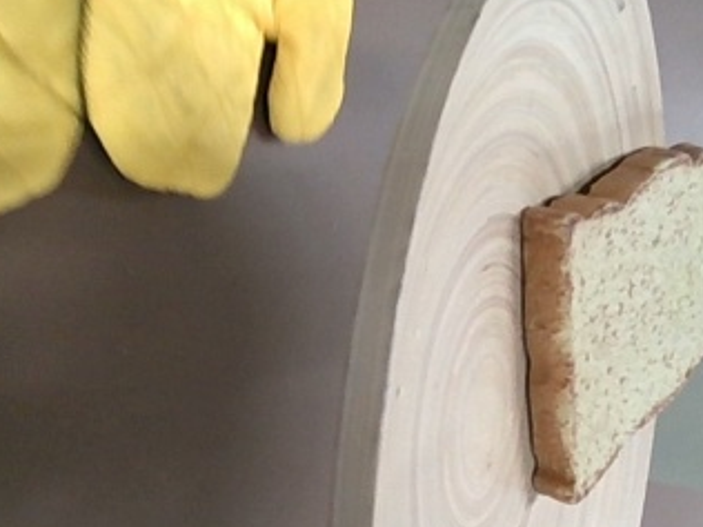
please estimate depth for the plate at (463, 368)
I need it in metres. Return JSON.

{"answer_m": 0.22}

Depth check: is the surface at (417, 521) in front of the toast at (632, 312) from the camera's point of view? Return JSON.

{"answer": true}

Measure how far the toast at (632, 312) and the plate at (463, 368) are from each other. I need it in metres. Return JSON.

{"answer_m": 0.09}

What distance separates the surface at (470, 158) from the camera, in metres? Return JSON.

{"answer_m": 0.20}

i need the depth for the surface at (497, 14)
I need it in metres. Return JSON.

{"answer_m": 0.20}

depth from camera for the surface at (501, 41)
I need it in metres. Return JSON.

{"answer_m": 0.21}

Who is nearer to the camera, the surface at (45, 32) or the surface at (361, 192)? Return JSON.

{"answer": "surface at (45, 32)"}

